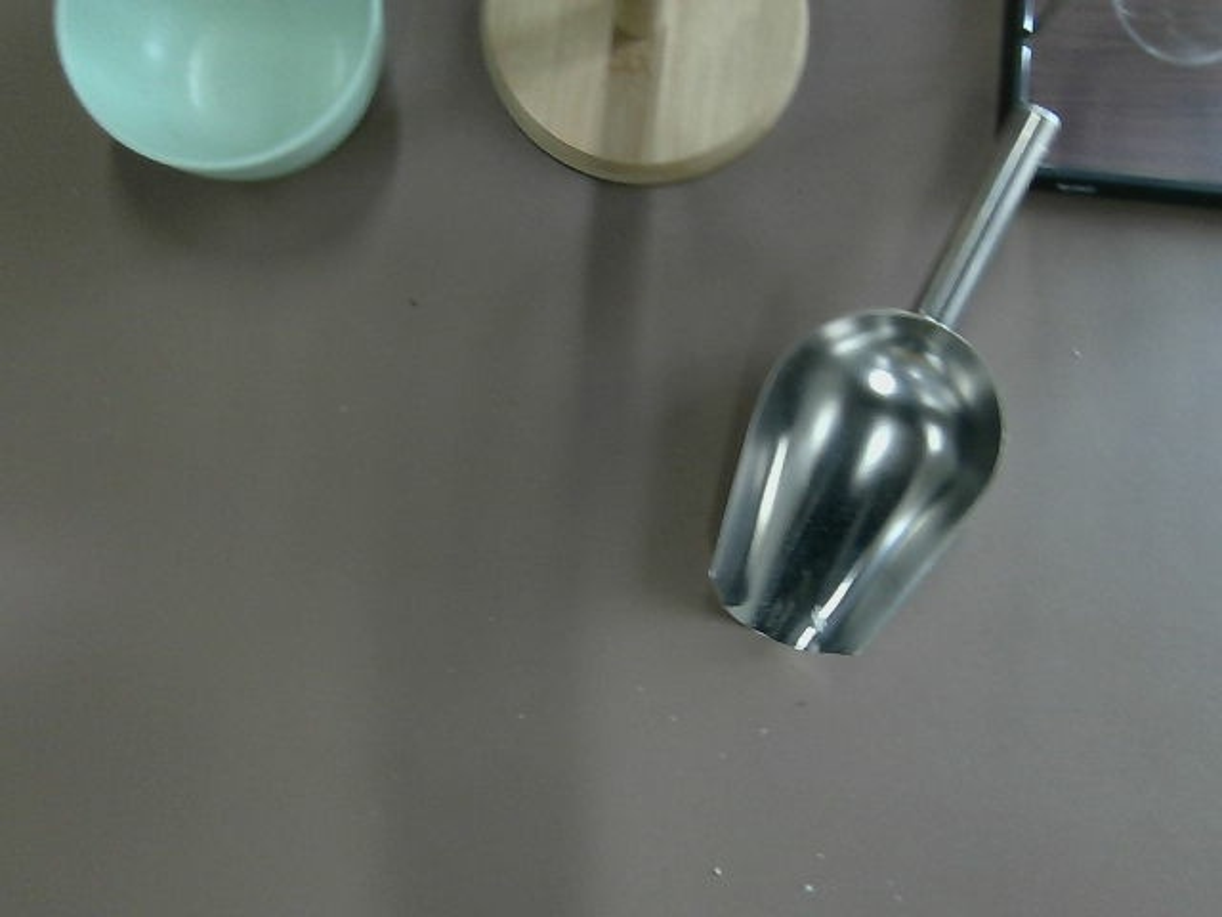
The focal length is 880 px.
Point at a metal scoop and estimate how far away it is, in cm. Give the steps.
Pixel: (871, 444)
Endpoints: (829, 322), (1000, 437)
Size in the image = sqrt((1000 - 829)^2 + (437 - 322)^2) = 206 px
Physical size: about 8.3 cm
Distance = focal length * physical size / size in the image = 880 * 8.3 / 206 = 35.5 cm
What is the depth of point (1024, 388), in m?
0.394
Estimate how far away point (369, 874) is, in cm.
38.4
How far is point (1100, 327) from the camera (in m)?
0.395
